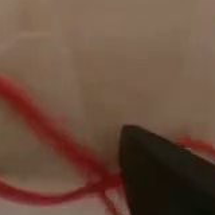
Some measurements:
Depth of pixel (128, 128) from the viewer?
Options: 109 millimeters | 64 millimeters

109 millimeters

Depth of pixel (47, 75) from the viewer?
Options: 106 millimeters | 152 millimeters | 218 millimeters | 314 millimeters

106 millimeters

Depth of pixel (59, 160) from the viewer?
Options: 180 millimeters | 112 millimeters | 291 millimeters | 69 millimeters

112 millimeters

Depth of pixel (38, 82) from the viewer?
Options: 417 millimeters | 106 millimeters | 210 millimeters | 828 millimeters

106 millimeters

